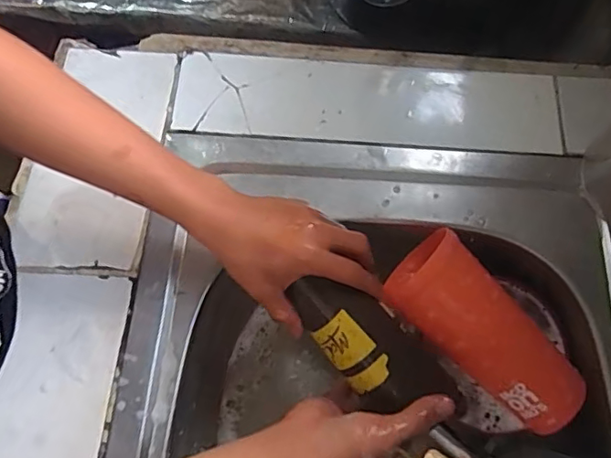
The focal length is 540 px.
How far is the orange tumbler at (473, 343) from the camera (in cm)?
49.1
